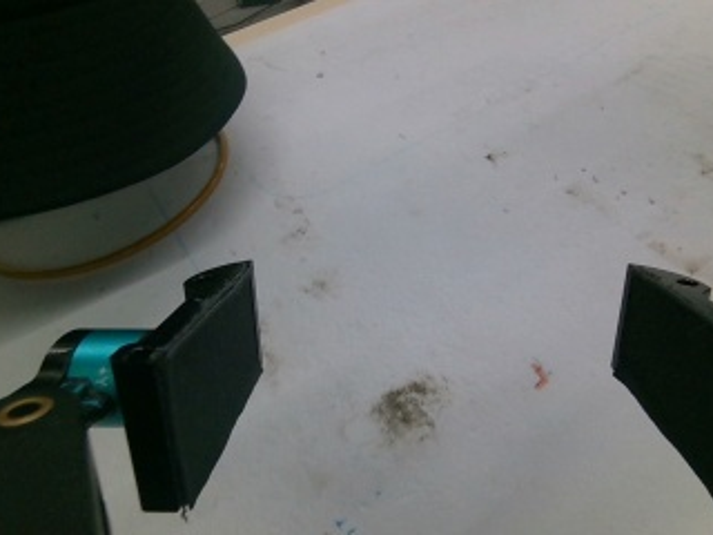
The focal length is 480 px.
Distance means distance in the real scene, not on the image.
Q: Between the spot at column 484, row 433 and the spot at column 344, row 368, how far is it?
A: Approx. 6.1 cm
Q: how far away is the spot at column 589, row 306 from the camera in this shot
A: Approx. 20.3 cm
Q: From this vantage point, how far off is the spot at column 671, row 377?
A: Approx. 8.1 cm
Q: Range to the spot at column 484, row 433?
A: Approx. 17.6 cm
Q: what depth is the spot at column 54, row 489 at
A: Approx. 5.2 cm
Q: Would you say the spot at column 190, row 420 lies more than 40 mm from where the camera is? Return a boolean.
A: True
